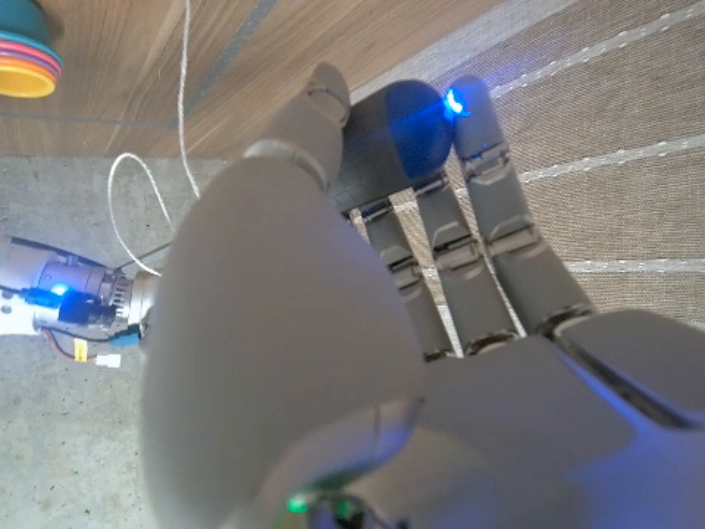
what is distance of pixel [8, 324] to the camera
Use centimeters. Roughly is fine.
I'd say 25cm.
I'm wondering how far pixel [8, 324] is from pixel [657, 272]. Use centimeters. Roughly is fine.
About 60cm, straight-line.
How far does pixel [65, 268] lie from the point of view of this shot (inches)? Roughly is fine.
Close to 11in.
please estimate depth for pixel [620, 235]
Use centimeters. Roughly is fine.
Maybe 37cm.
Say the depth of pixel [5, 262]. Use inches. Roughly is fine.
Maybe 10in.
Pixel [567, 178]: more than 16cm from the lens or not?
Yes.
